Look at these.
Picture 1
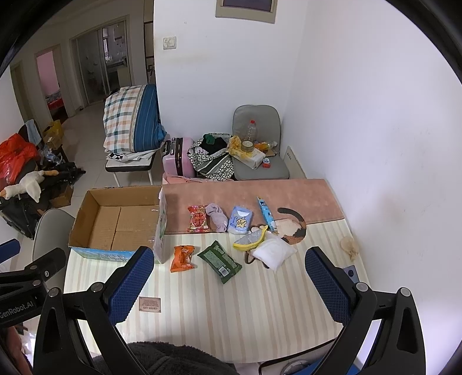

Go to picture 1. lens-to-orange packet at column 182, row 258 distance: 0.50 meters
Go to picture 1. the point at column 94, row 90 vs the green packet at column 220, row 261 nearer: the green packet at column 220, row 261
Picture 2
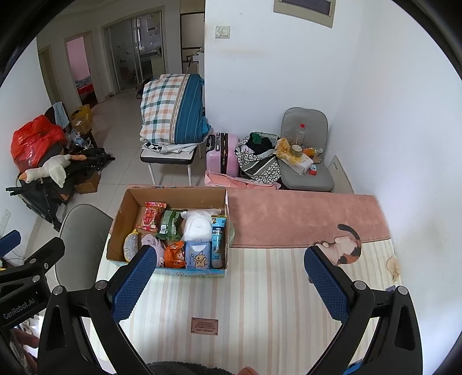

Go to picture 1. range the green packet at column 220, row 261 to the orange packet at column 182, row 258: 0.12 meters
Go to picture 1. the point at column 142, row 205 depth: 0.60 meters
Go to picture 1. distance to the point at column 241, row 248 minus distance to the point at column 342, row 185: -0.15 meters
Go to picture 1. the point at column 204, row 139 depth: 1.35 meters
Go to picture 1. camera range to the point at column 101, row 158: 1.86 meters
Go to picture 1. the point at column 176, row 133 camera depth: 1.34 meters
